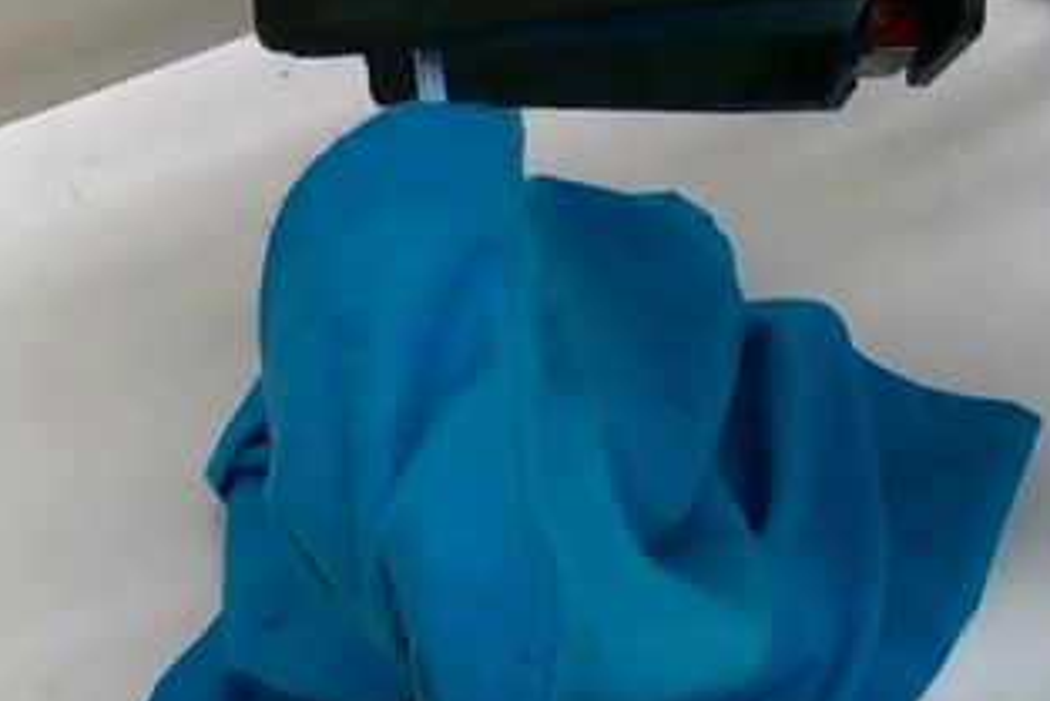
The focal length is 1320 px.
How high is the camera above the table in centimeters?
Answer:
34.3 centimeters
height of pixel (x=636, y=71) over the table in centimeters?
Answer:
20.1 centimeters
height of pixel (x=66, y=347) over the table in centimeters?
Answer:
0.0 centimeters
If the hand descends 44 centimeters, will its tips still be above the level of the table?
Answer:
No
